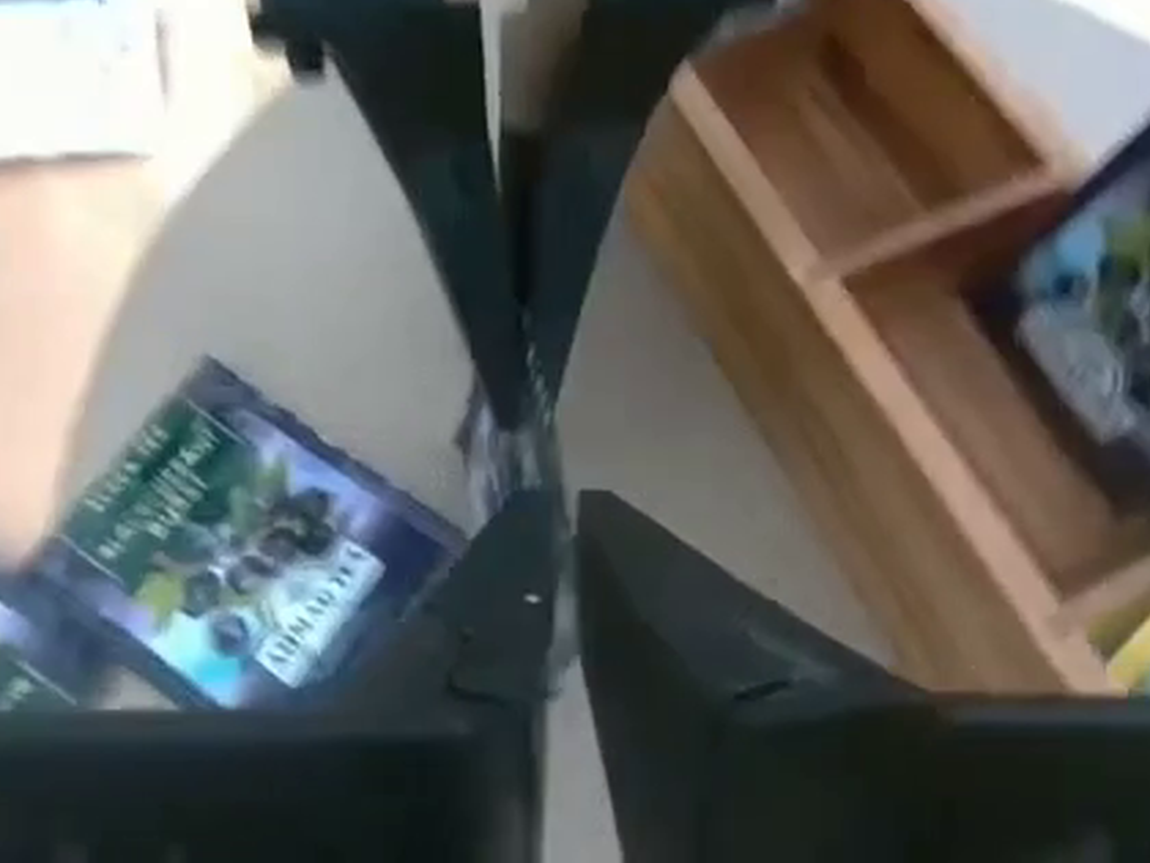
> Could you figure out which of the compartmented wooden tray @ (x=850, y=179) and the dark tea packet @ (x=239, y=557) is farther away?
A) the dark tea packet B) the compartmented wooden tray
B
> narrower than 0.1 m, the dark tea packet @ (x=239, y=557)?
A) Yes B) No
A
